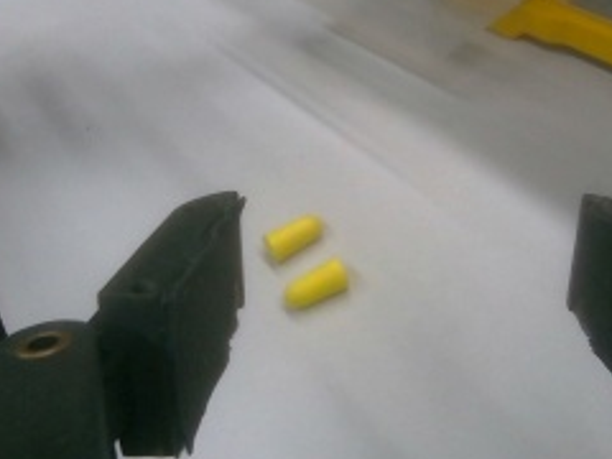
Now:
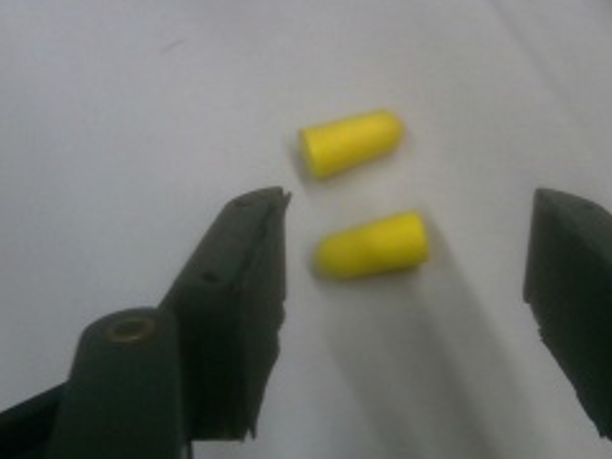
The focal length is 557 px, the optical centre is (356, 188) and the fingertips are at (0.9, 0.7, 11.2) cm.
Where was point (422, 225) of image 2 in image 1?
[342, 266]
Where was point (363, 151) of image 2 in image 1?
[301, 237]
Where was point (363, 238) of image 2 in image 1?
[307, 279]
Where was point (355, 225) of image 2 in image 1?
[305, 281]
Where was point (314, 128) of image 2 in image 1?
[270, 231]
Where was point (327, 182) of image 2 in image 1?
[284, 263]
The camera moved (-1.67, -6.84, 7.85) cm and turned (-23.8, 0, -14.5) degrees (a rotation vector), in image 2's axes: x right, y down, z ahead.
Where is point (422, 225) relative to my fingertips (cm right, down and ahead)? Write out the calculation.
In image 1: (342, 266)
Lens distortion: small
Corrected for the turn = (342, 266) rotated by (23.8, 0, 14.5) degrees = (352, 26)
Disparity in y = 26 - 225 = -199 px
Pixels from centre = 26 - 188 = -162 px
Depth = (focal length × move down - pixels from centre × move ahead) / disparity = (557 × (-6.84) - (-162) × 7.85) / (-199) = (-3809.88 - (-1271.7)) / (-199) = -2538.18 / (-199) = 12.8 cm
Right of the camera = (x - centre x) × depth / focal length = (422 - 356) × 12.8 / 557 = 1.5 cm
Down from the camera = (y - centre y) × depth / focal length = (225 - 188) × 12.8 / 557 = 0.9 cm
Offset = (right, down, depth) - fingertips = (1.5, 0.9, 12.8) - (0.9, 0.7, 11.2) = (0.6, 0.2, 1.6) cm
If I closed now, would that point be between the fingertips? maybe
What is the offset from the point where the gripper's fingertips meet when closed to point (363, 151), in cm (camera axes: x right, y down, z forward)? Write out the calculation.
In image 1: (301, 237)
Lens distortion: small
Corrected for the turn = (301, 237) rotated by (23.8, 0, 14.5) degrees = (317, -16)
Disparity in y = -16 - 151 = -167 px
Pixels from centre = -16 - 188 = -204 px
Depth = (focal length × move down - pixels from centre × move ahead) / disparity = (557 × (-6.84) - (-204) × 7.85) / (-167) = (-3809.88 - (-1601.4)) / (-167) = -2208.48 / (-167) = 13.2 cm
Right of the camera = (x - centre x) × depth / focal length = (363 - 356) × 13.2 / 557 = 0.2 cm
Down from the camera = (y - centre y) × depth / focal length = (151 - 188) × 13.2 / 557 = -0.9 cm
Offset = (right, down, depth) - fingertips = (0.2, -0.9, 13.2) - (0.9, 0.7, 11.2) = (-0.7, -1.6, 2.0) cm
If I closed now, would that point be between the fingertips? no
